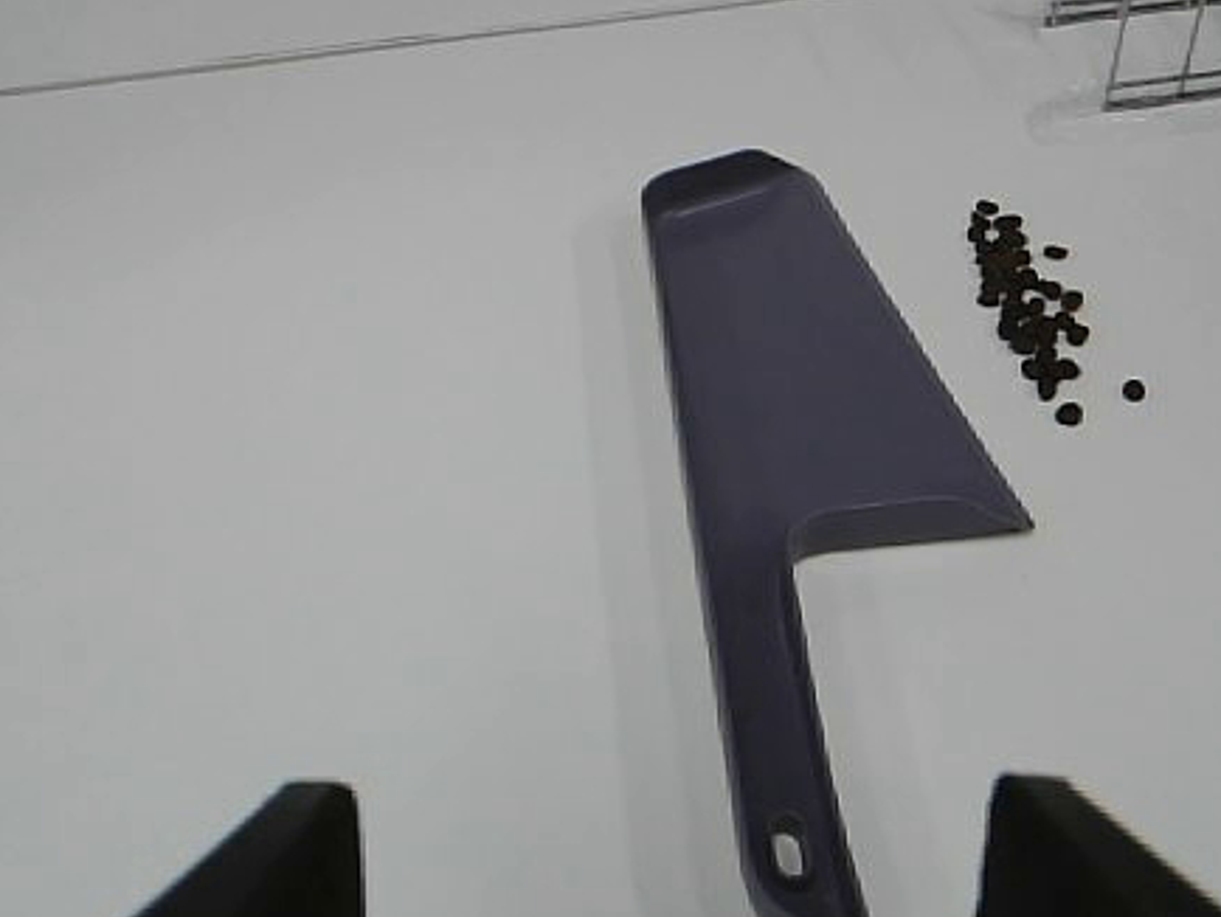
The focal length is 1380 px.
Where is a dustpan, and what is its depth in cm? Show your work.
Position in the image: (800, 431)
Edge pixels: (695, 563), (1026, 513)
Apparent span = √((1026 − 695)² + (563 − 513)²) = 335 px
Real span ≈ 11.6 cm
Depth = focal length × real span / apparent span = 1380 × 11.6 / 335 = 47.8 cm
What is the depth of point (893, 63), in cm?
66.7
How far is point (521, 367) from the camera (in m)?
0.53
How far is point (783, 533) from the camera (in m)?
0.46
